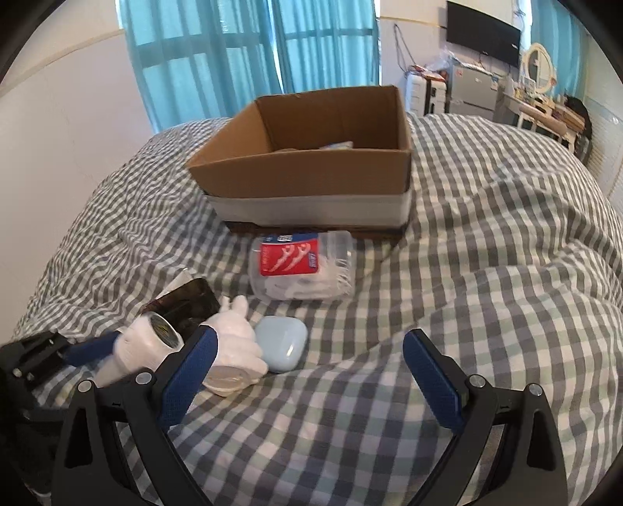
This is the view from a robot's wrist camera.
Where in the image can you see the grey-and-white checked duvet?

(467, 253)

